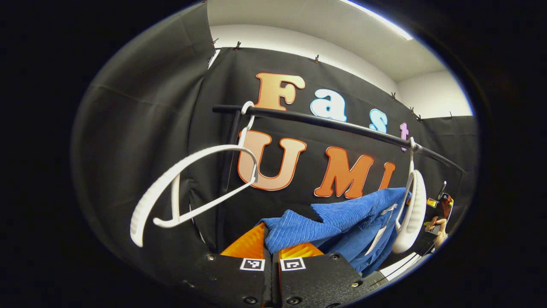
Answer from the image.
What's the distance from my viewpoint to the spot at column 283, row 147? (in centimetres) I'd say 67.1 centimetres.
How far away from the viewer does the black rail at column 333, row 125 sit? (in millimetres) Somewhere near 211 millimetres.
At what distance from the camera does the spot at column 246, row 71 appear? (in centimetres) 67.6 centimetres.
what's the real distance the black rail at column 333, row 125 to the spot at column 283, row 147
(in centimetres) I get 46.4 centimetres.
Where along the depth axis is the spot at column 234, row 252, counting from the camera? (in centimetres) Depth: 7.2 centimetres.
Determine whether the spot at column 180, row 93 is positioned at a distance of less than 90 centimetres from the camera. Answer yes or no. Yes
